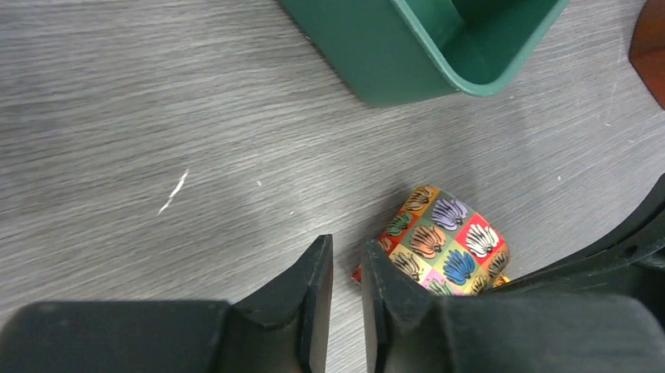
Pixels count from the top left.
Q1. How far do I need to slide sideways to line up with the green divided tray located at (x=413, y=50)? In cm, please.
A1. Around 3.0 centimeters right.

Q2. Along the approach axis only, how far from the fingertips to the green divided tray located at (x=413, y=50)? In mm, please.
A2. Approximately 62 millimeters.

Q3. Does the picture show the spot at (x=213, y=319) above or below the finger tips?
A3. The spot at (x=213, y=319) appears below the finger tips in the picture.

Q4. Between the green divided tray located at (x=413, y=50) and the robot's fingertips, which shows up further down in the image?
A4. The robot's fingertips are further down in the image.

